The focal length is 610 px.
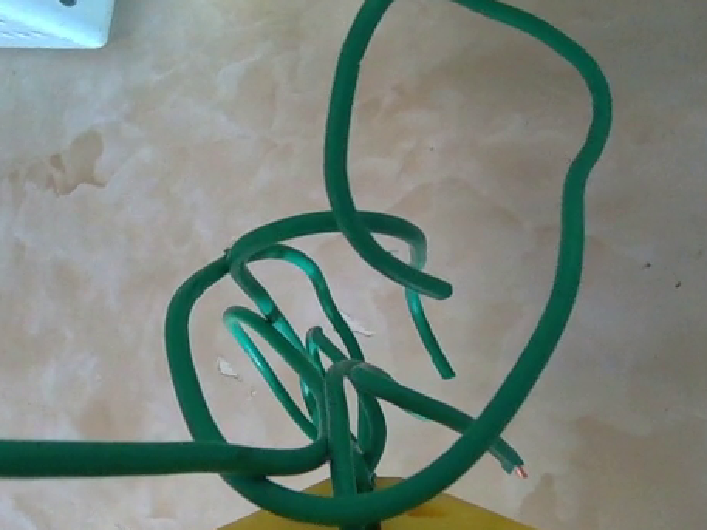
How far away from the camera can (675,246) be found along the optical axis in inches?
5.62

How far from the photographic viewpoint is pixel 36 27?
0.242 meters

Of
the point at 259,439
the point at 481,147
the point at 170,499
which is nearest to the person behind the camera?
the point at 481,147

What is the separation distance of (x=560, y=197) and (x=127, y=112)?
7.29 inches

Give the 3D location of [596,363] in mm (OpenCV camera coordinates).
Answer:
(60, 25, 150)

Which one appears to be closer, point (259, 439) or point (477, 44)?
point (477, 44)

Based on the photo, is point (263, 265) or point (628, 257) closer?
point (628, 257)

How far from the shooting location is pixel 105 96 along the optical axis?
0.267 metres

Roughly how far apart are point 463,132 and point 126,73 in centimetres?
16.0

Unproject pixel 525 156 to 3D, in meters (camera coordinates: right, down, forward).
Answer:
(0.046, -0.029, 0.164)

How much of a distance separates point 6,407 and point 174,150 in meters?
0.157

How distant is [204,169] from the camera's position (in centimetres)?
23.0

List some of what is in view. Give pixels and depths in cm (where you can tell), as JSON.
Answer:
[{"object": "worktop", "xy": [696, 292], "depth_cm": 13.9}, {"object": "knotted green wires", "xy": [95, 455]}]

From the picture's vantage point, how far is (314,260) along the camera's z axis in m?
0.199

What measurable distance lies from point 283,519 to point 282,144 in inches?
6.12

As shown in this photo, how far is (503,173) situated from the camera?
167mm

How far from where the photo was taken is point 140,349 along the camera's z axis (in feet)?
0.791

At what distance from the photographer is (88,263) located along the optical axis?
0.866 ft
